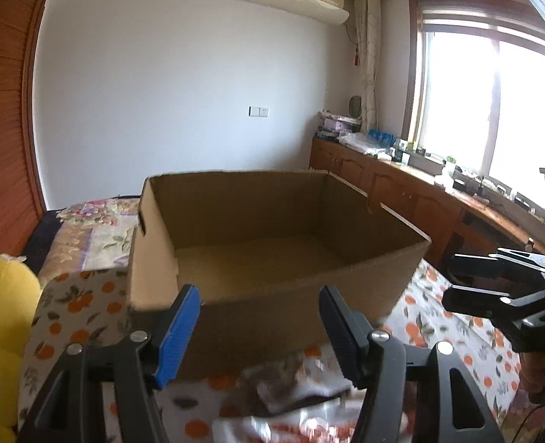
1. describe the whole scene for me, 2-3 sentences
An open, empty-looking cardboard box sits on a patterned cloth with orange fruit and leaves, with black gripper fingers in the foreground and another black gripper at the right edge. Behind it is a plain pale wall, with wooden cabinets and a cluttered countertop running along a bright window on the right. Something yellow is partly visible at the left edge.
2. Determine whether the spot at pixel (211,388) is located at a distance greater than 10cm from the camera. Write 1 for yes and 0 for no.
1
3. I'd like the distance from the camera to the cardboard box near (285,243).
About 42cm.
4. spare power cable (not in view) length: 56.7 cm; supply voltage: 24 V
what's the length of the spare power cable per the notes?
The spare power cable is 56.7 cm long.
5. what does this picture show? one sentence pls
A robot gripper's view of an open brown cardboard box on a fruit-print cloth in a room with a window and wooden cabinets.
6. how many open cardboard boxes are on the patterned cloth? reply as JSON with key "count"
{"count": 1}
